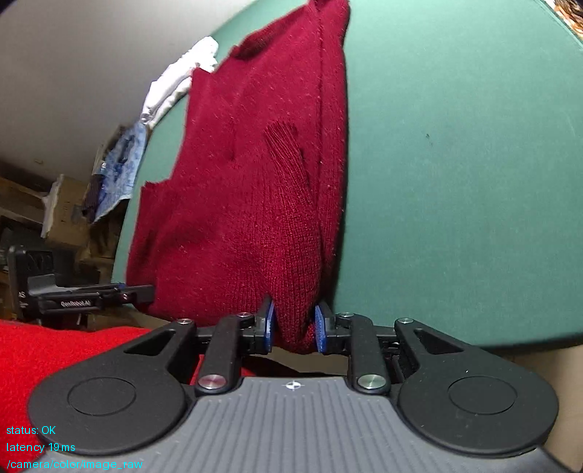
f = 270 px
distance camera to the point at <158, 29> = 54.9 cm.
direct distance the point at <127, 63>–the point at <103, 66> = 10.7 cm.
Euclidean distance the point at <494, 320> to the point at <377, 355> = 10.6 cm.
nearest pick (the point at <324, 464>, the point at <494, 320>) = The point at <324, 464>.
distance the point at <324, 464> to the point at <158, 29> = 91.9 cm.
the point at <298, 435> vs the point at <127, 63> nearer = The point at <298, 435>.
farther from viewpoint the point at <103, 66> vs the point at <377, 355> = The point at <103, 66>.
